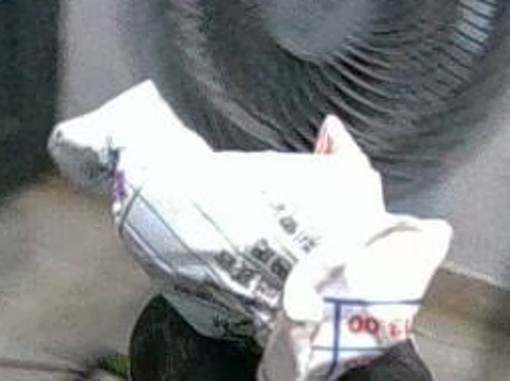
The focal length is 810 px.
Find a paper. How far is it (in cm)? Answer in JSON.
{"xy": [282, 251], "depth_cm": 6.9}
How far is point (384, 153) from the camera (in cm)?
53.0
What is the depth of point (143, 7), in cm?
51.9
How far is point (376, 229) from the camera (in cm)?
6.8
